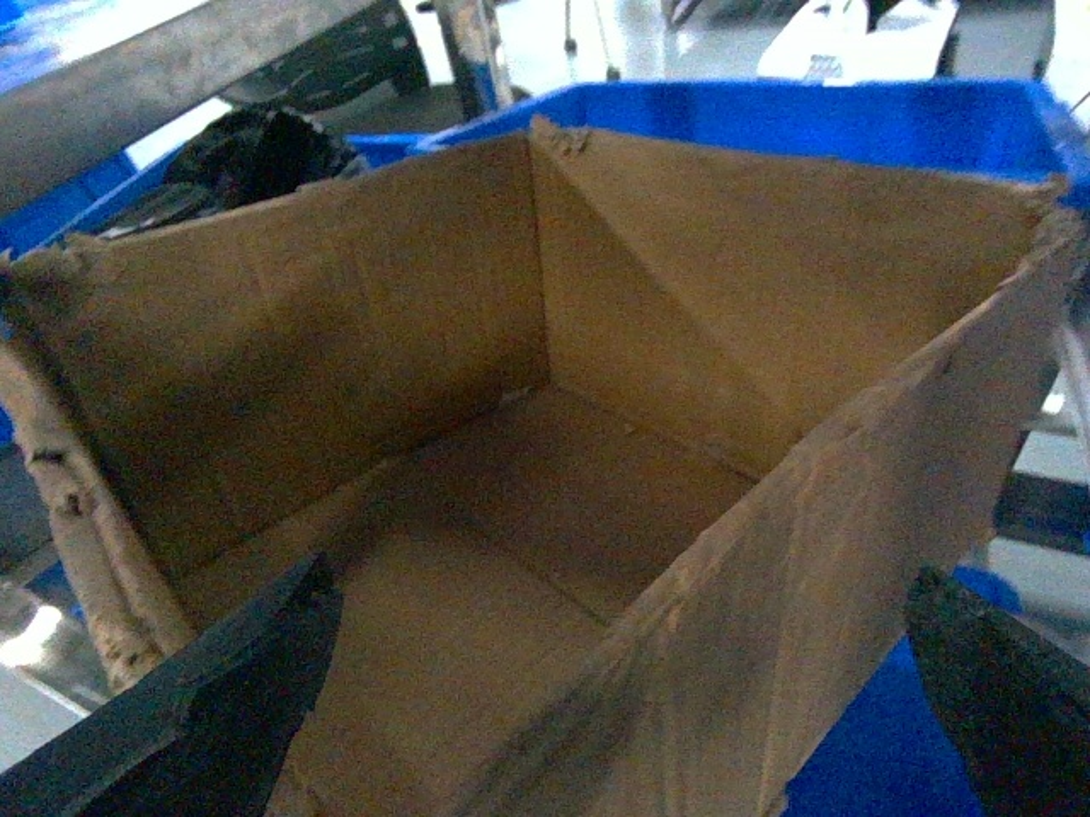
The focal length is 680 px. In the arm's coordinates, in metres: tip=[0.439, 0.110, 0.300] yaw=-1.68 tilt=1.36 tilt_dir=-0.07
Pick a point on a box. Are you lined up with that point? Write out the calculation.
Box: pixel (625, 426)
Where the gripper would land, going straight down: (636, 686)
Offset right in the image ≈ -0.004 m
Offset up in the image ≈ 0.293 m
Image right, in the arm's axes = (cos(yaw), sin(yaw)) = (cos(-1.68), sin(-1.68)) = (-0.109, -0.994)
Image up, in the arm's axes = (-sin(yaw), cos(yaw)) = (0.994, -0.109)
Move = offset right × image right + offset up × image up = -0.004 × (-0.109, -0.994) + 0.293 × (0.994, -0.109) = (0.292, -0.028) m
Target = tip + move = (0.439, 0.110) + (0.292, -0.028) = (0.731, 0.082) m
Length of the move = √(0.292² + (-0.028)²) = 0.293 m
Lined up (within 0.02 m)? 0.293 ≥ 0.02, so no
